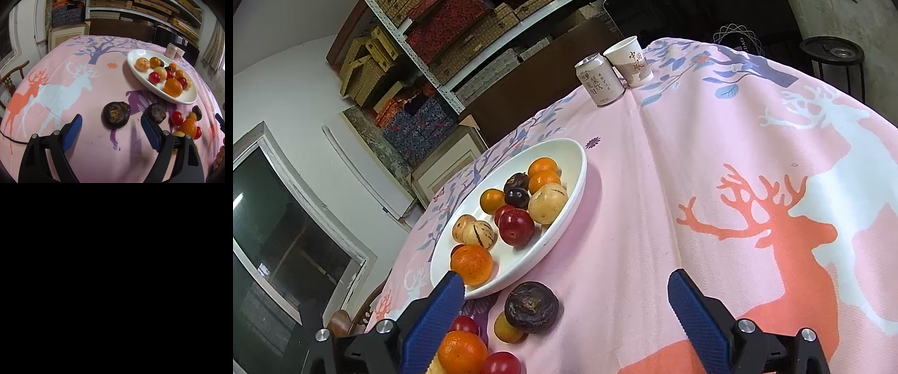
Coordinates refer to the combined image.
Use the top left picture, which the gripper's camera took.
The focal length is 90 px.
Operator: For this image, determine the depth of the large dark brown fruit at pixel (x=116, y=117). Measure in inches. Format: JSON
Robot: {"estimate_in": 4.7}
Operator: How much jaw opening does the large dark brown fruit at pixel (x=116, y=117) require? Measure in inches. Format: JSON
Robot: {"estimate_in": 1.7}
